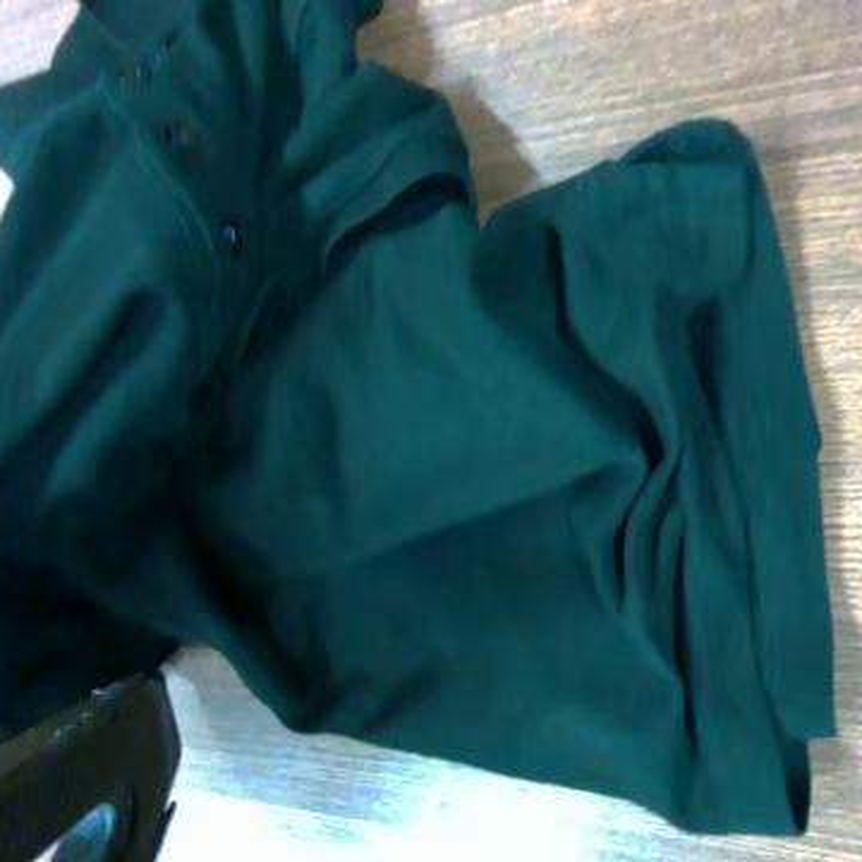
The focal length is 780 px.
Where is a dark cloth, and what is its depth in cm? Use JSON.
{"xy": [372, 441], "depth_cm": 25.9}
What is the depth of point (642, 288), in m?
0.238
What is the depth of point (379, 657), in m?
0.283
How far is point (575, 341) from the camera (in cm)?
24.2
